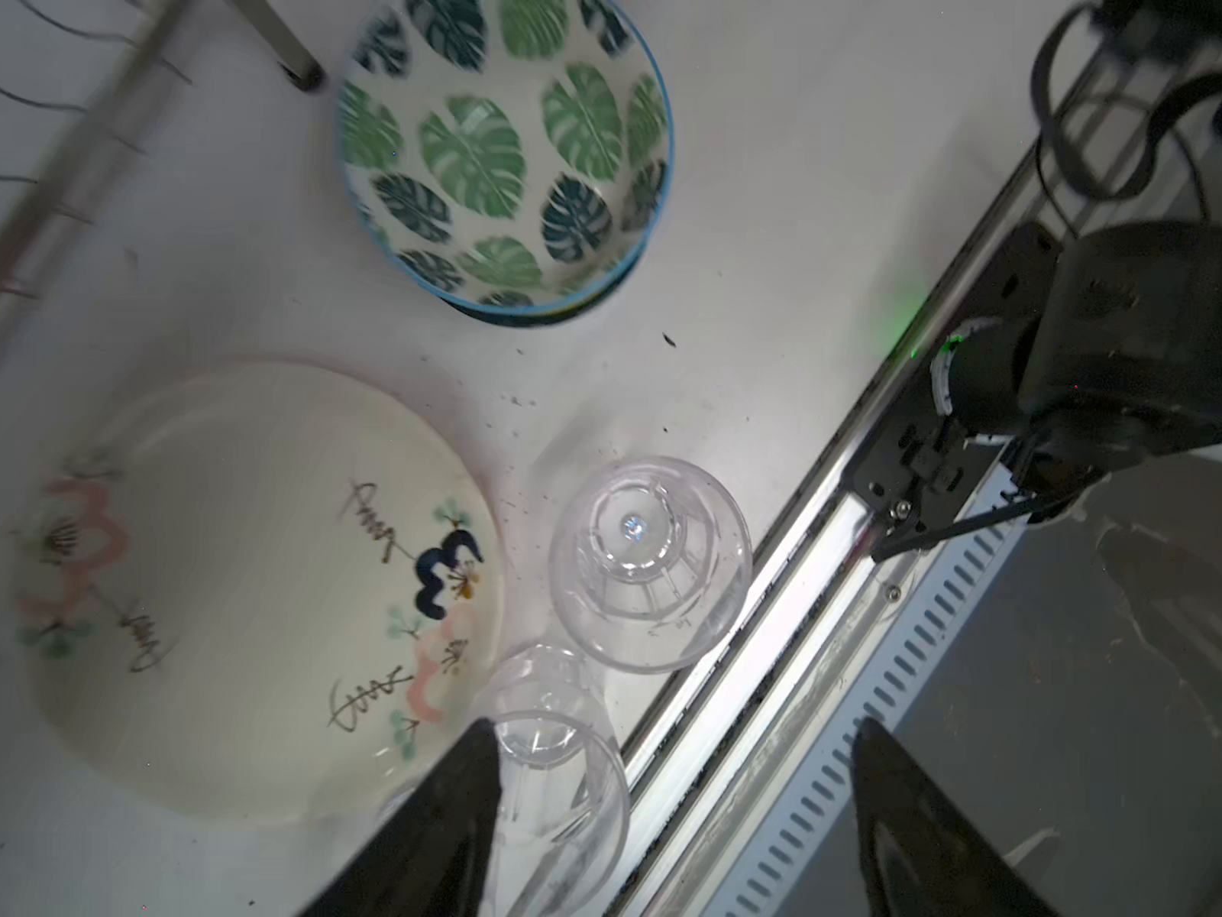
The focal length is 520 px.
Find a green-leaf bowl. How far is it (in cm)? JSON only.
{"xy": [503, 103], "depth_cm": 23.0}
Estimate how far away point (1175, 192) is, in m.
0.34
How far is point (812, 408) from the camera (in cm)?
31.3
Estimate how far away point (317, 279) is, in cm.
26.9
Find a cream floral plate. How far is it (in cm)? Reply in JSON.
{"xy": [259, 571], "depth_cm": 24.6}
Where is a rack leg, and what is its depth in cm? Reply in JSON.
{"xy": [305, 71], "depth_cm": 25.7}
